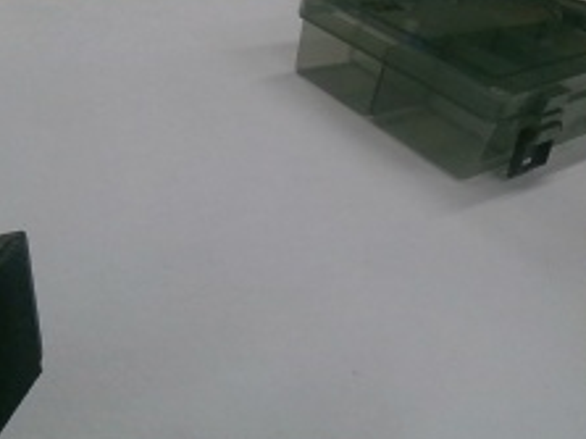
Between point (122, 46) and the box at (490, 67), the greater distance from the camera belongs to point (122, 46).
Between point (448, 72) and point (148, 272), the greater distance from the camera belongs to point (448, 72).
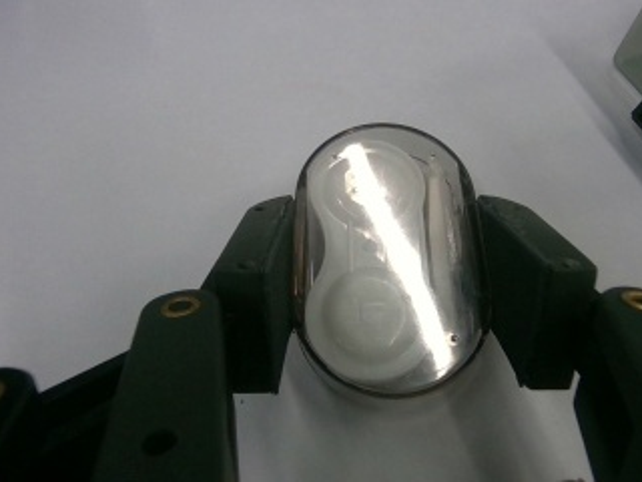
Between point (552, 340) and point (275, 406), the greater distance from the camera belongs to point (275, 406).
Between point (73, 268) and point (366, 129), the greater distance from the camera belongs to point (73, 268).
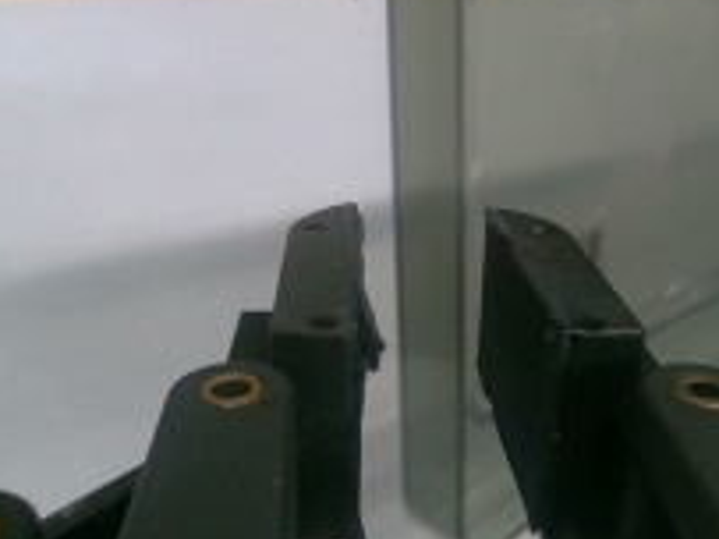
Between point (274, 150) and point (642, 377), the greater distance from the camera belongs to point (274, 150).
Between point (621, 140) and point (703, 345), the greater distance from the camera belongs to point (703, 345).
